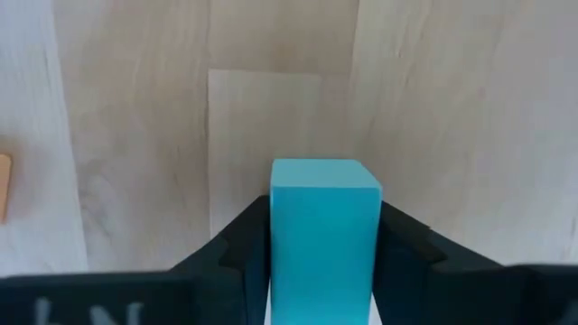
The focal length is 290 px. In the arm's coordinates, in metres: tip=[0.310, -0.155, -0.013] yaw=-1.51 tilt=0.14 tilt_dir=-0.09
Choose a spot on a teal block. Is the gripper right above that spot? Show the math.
Teal block: at (326, 190)
Where the gripper would land: (317, 210)
Offset right in the image ≈ -0.001 m
Offset up in the image ≈ 0.017 m
Image right, in the arm's axes = (cos(yaw), sin(yaw)) = (cos(-1.51), sin(-1.51)) = (0.061, -0.998)
Image up, in the arm's axes = (-sin(yaw), cos(yaw)) = (0.998, 0.061)
Move = offset right * image right + offset up * image up = -0.001 * (0.061, -0.998) + 0.017 * (0.998, 0.061) = (0.017, 0.002) m
New position = tip + move = (0.310, -0.155) + (0.017, 0.002) = (0.327, -0.153) m
Distance to move = sqrt(0.017^2 + 0.002^2) = 0.017 m
Lined up (within 0.02 m)? 0.017 < 0.02, so yes
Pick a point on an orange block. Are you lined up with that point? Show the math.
Orange block: at (4, 158)
Where the gripper would land: (317, 210)
Offset right in the image ≈ -0.108 m
Offset up in the image ≈ 0.021 m
Image right, in the arm's axes = (cos(yaw), sin(yaw)) = (cos(-1.51), sin(-1.51)) = (0.061, -0.998)
Image up, in the arm's axes = (-sin(yaw), cos(yaw)) = (0.998, 0.061)
Move = offset right * image right + offset up * image up = -0.108 * (0.061, -0.998) + 0.021 * (0.998, 0.061) = (0.014, 0.109) m
New position = tip + move = (0.310, -0.155) + (0.014, 0.109) = (0.324, -0.046) m
Distance to move = sqrt(0.014^2 + 0.109^2) = 0.110 m
Lined up (within 0.02 m)? 0.110 >= 0.02, so no
